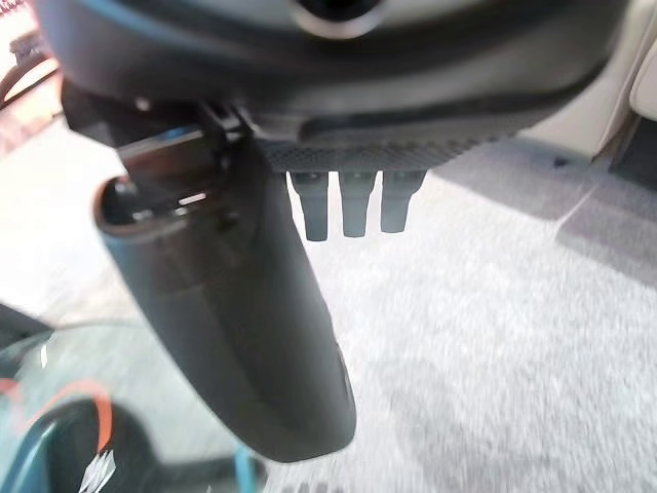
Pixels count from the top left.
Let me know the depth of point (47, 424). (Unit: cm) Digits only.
29.2

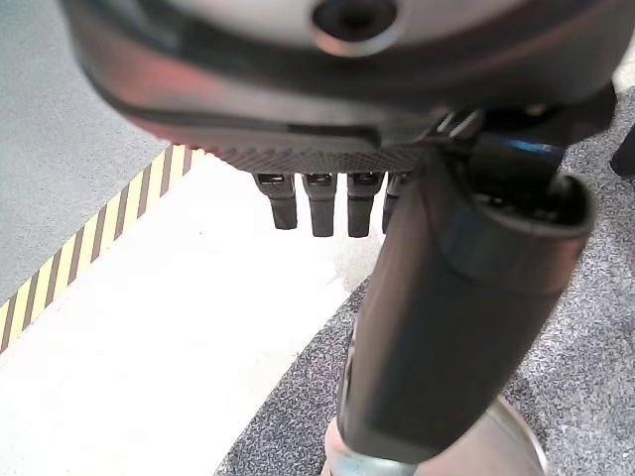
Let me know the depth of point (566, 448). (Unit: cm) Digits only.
42.2

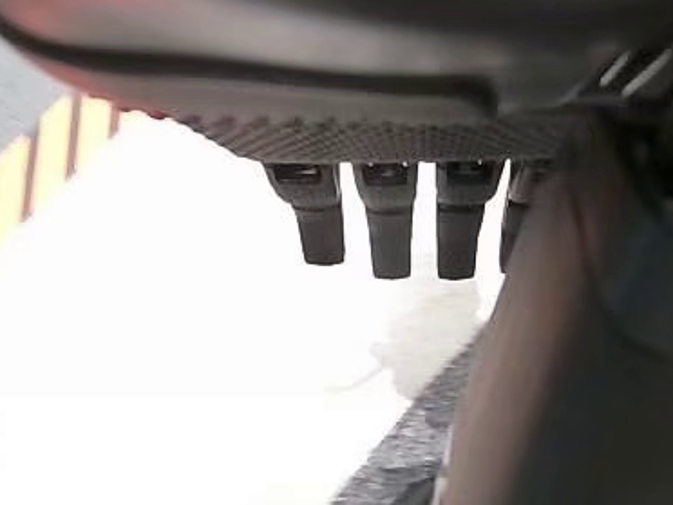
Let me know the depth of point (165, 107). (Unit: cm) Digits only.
7.3

